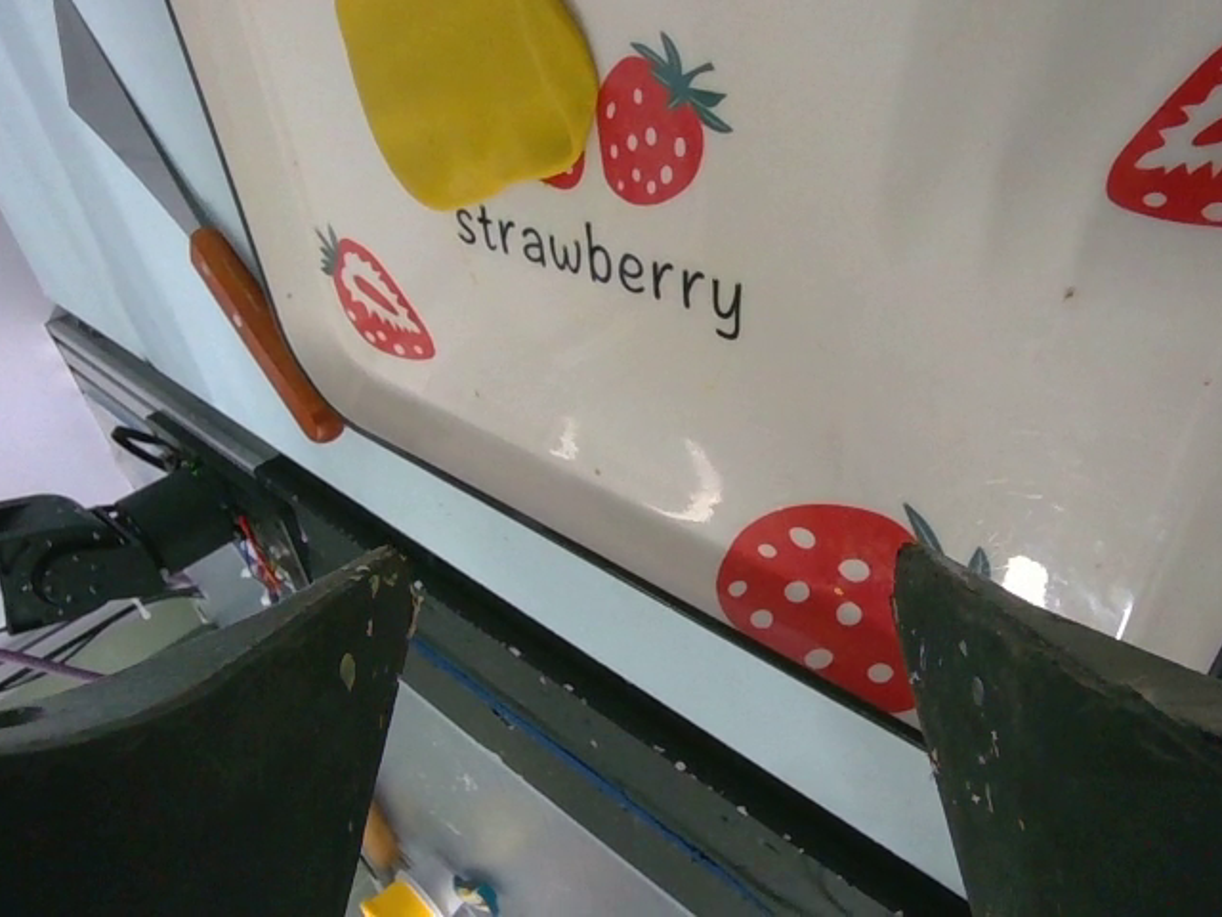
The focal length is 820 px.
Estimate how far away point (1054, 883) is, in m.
0.090
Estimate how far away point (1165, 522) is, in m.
0.158
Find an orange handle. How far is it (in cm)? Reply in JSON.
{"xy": [216, 262], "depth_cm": 38.6}
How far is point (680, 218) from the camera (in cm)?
20.1
